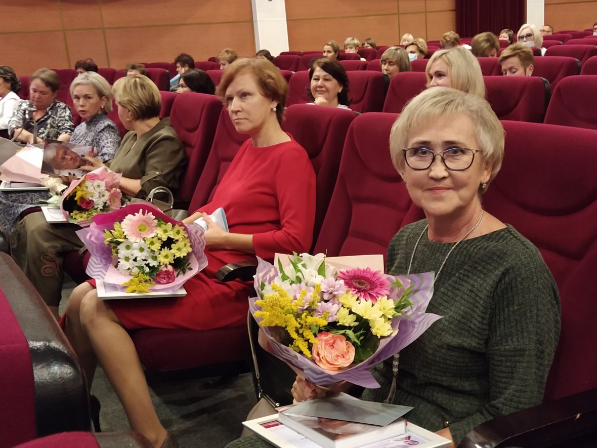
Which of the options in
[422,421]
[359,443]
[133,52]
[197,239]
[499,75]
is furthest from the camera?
[133,52]

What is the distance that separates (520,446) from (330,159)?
1310 mm

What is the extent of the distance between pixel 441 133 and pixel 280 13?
1006 centimetres

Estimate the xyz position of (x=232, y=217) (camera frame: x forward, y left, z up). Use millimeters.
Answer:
(2224, 206, 21)

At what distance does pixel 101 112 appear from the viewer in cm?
379

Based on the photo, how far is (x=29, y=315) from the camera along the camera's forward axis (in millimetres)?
785

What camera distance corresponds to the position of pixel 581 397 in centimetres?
116

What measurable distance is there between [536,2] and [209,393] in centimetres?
1155

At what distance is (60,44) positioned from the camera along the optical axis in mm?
10081

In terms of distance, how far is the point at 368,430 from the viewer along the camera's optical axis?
42.5 inches

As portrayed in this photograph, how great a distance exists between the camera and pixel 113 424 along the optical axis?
228 cm

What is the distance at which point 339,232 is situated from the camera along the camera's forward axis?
82.5 inches

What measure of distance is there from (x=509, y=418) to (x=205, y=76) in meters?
3.94

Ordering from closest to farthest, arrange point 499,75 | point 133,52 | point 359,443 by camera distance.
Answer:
point 359,443 → point 499,75 → point 133,52

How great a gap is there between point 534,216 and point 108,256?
116 cm

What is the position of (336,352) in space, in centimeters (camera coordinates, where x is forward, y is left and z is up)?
(106, -6, -19)

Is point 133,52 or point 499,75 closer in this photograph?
point 499,75

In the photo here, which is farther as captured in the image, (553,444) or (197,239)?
(197,239)

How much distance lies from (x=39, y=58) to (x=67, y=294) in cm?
737

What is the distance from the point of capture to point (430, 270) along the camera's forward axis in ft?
4.47

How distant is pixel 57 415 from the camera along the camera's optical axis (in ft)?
2.31

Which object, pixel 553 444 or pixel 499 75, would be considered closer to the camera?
pixel 553 444

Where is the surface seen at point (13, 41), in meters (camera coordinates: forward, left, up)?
(9.86, 3.87, 2.49)
